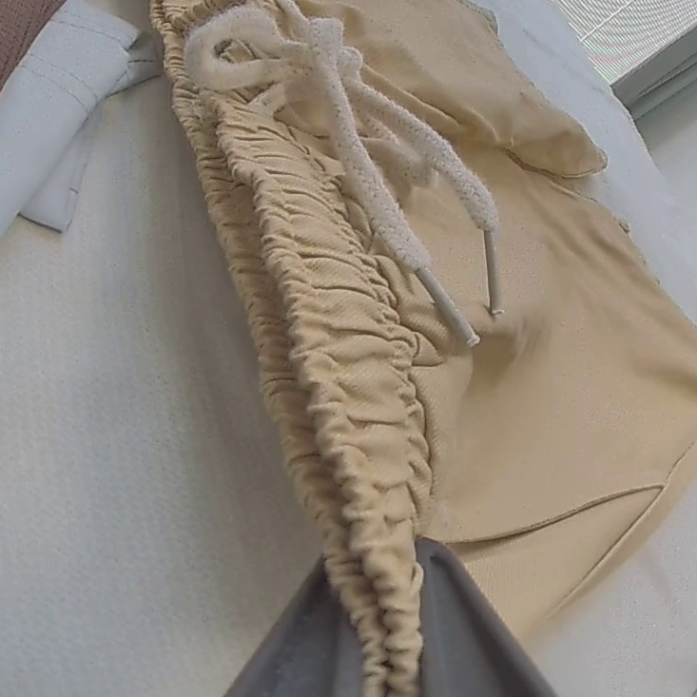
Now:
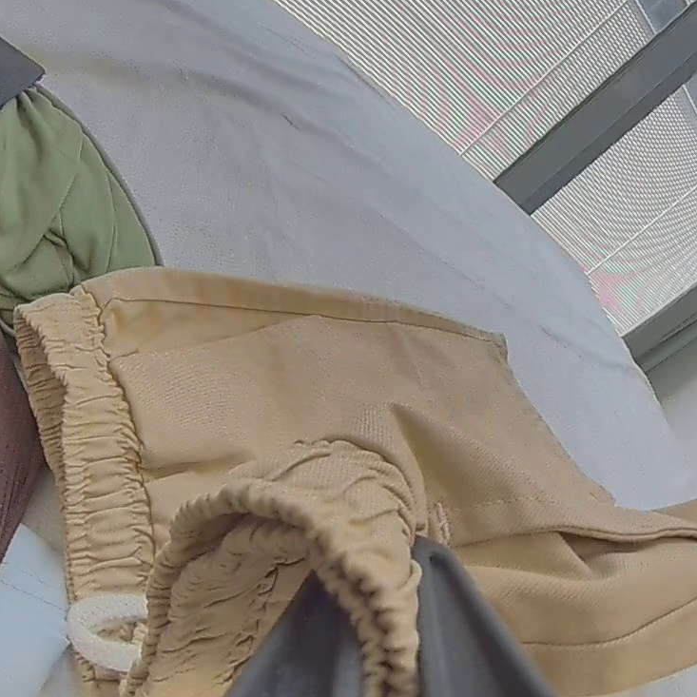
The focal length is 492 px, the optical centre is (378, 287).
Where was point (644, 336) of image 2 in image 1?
[624, 89]
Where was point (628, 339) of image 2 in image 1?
[610, 86]
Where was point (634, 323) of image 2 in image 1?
[615, 77]
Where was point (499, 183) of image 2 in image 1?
out of view
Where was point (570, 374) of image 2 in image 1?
[555, 74]
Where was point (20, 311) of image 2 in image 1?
out of view
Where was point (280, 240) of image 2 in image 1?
out of view
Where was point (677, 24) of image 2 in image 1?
out of view
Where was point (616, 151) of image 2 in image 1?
out of view
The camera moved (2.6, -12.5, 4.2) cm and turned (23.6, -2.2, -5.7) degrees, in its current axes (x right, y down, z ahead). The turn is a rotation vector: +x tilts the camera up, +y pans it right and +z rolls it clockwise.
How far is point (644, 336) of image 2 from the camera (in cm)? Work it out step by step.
Same point in image 1: (624, 89)
Lens distortion: too large to triangulate
Depth: about 189.8 cm
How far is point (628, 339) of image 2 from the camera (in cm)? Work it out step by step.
Same point in image 1: (610, 86)
Lens distortion: too large to triangulate
Depth: about 192.5 cm
